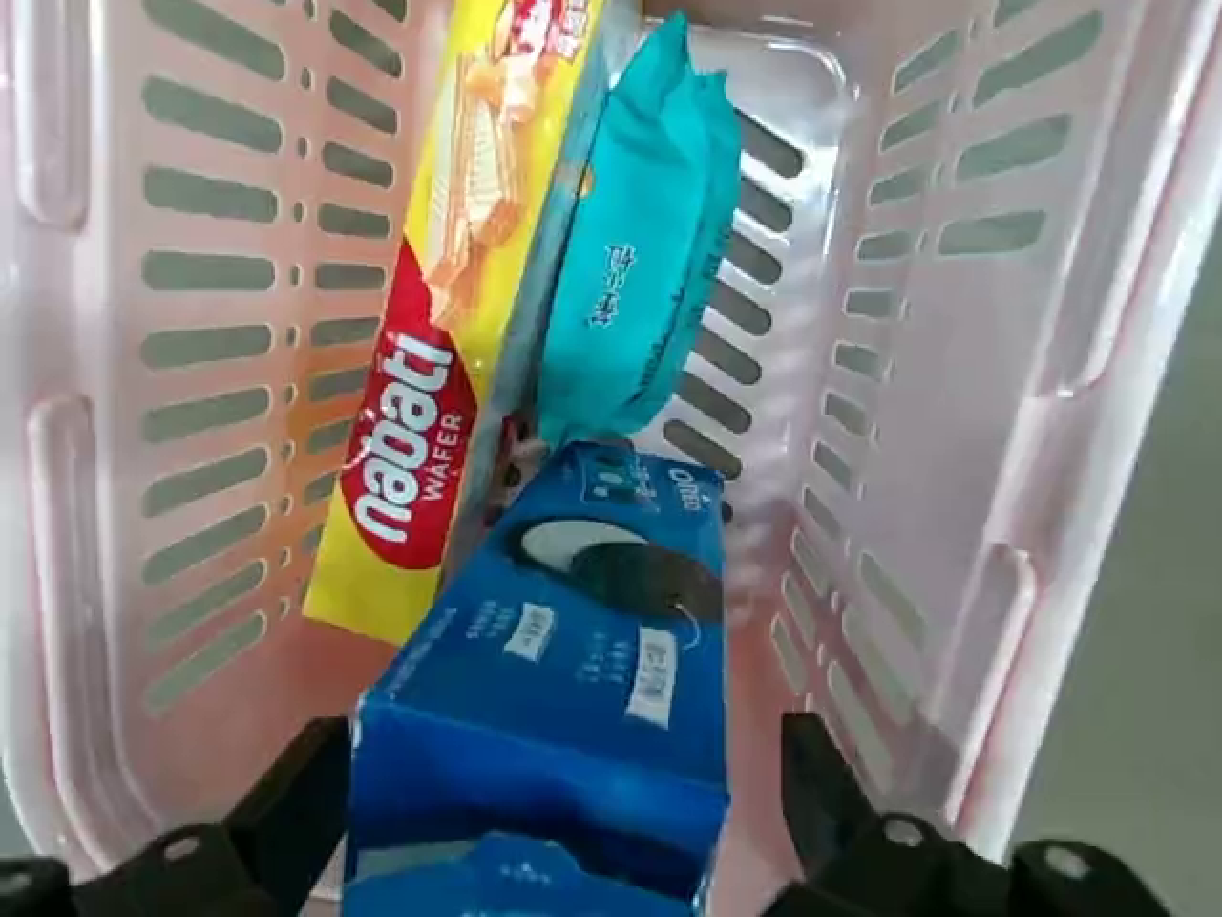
depth order the yellow wafer packet located at x=449, y=363 vs the teal packet located at x=640, y=266 - farther ... The teal packet
the teal packet located at x=640, y=266 span across ... 49 mm
camera-to-blue cookie packet located at x=556, y=726 distance ... 116 mm
the teal packet located at x=640, y=266 overall length ... 110 mm
